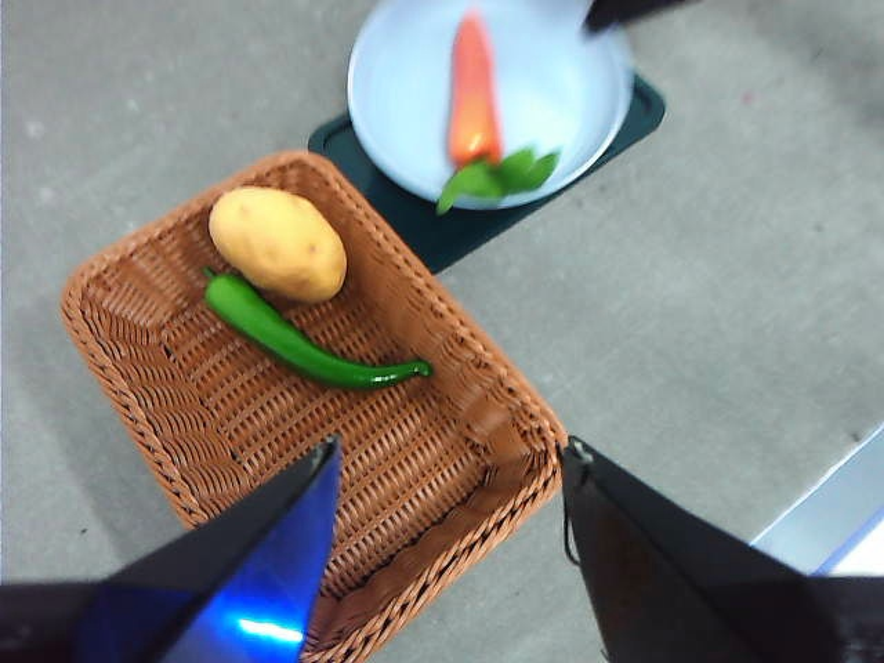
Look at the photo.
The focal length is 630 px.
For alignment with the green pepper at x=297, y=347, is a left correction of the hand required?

yes

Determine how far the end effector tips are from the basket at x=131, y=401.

303 mm

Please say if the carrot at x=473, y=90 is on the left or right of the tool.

right

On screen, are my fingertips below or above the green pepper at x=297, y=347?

below

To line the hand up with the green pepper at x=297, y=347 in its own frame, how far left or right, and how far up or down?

100 mm left, 78 mm down

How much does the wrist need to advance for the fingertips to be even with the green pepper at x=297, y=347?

267 mm

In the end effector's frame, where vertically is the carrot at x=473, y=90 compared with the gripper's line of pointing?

76 mm up

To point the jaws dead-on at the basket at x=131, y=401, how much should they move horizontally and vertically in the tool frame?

185 mm left, 93 mm down

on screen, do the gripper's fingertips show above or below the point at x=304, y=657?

above

